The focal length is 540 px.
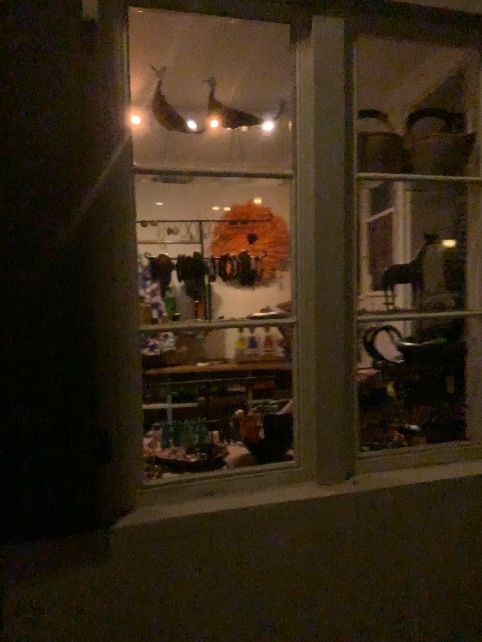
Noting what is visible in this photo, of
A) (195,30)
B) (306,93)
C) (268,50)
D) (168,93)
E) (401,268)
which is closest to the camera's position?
(306,93)

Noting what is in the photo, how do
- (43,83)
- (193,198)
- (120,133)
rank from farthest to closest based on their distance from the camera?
1. (193,198)
2. (120,133)
3. (43,83)

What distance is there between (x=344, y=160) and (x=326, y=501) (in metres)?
1.08

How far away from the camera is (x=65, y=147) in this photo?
4.55 feet

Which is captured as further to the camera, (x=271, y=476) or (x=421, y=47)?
(x=421, y=47)

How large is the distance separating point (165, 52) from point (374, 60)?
1025mm

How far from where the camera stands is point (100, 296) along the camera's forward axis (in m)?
1.48

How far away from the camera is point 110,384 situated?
4.99 feet

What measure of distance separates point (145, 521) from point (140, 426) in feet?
0.88

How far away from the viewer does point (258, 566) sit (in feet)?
5.37

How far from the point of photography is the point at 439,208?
2.87 metres

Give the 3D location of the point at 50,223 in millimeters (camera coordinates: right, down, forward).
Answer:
(-487, -233, 1384)

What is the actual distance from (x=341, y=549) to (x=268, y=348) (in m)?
2.91

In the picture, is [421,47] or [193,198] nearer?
[421,47]

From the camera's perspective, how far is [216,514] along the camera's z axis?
1.60 metres

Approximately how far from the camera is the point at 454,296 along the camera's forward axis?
7.15 ft

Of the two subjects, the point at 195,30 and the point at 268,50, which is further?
the point at 268,50

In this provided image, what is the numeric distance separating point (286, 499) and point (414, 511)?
460 millimetres

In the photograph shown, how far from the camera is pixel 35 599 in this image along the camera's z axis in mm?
1453

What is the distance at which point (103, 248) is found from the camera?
1.48 metres

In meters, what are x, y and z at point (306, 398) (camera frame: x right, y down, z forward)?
(0.22, 0.28, 1.77)

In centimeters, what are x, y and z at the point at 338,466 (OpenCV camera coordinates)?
(32, 50, 176)

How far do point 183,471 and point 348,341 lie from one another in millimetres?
683
